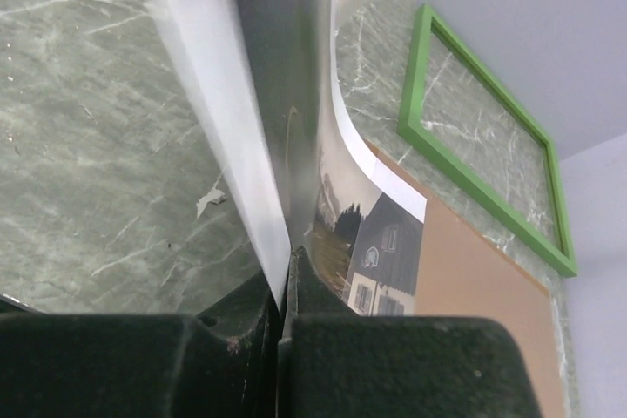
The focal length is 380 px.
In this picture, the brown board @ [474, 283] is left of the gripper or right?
right

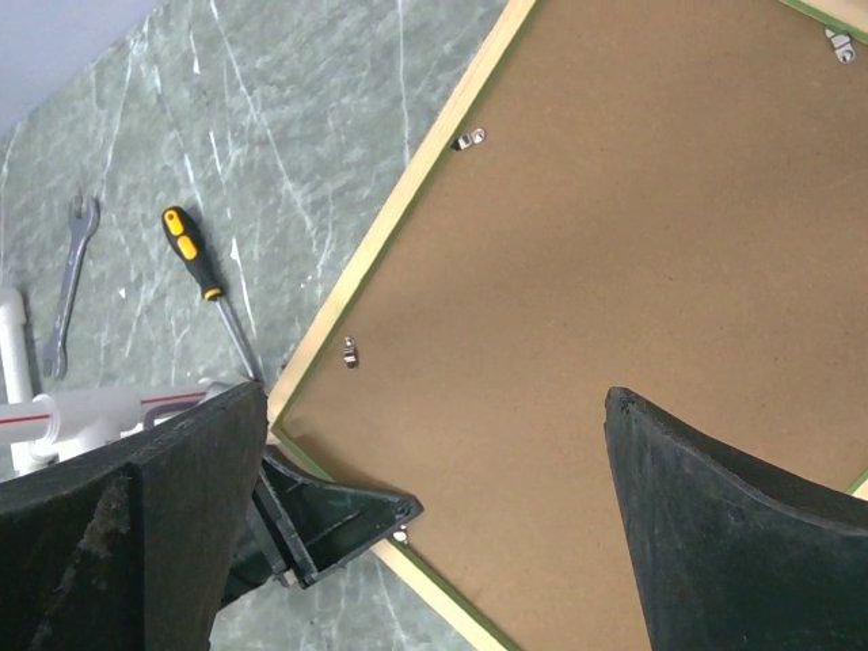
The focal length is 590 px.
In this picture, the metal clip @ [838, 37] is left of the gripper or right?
right

